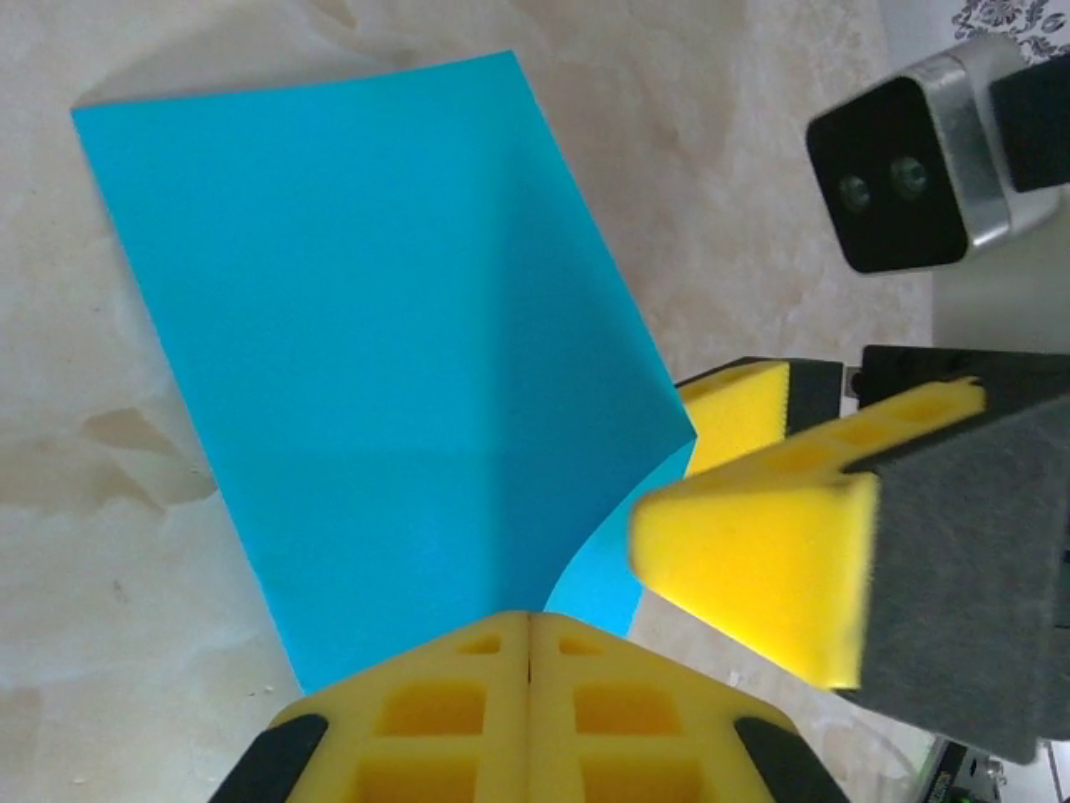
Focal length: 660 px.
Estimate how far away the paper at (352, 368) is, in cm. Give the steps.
Actual size ≈ 9.5 cm
Edges: (198, 430), (612, 264)
Size in the image = √((612 − 198)² + (430 − 264)²) = 446 px
Depth = focal length × actual size / size in the image = 660 × 9.5 / 446 = 14.1 cm
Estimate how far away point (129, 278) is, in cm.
12.4
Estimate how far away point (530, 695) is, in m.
0.068
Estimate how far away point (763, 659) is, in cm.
27.0
